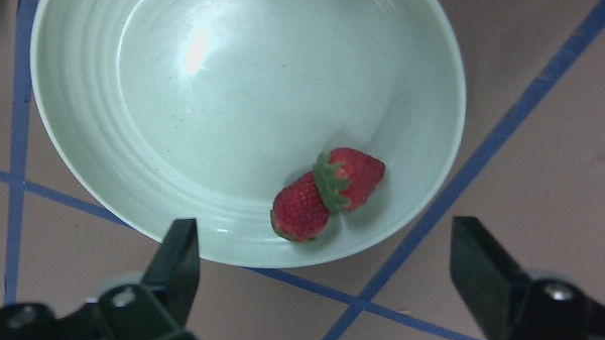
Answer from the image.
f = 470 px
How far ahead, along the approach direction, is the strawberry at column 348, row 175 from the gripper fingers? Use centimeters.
6.3
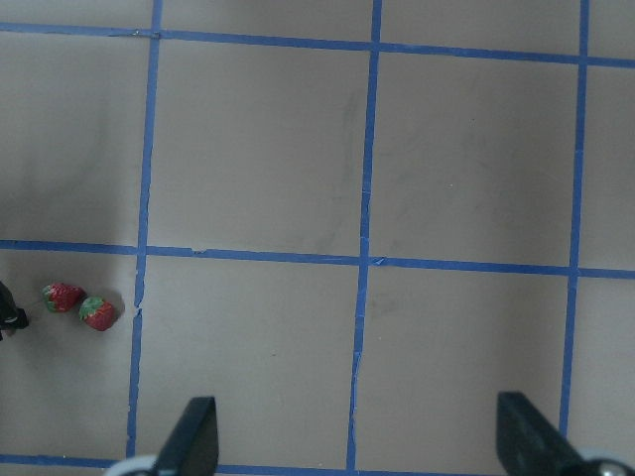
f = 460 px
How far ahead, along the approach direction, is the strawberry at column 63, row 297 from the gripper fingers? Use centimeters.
31.6
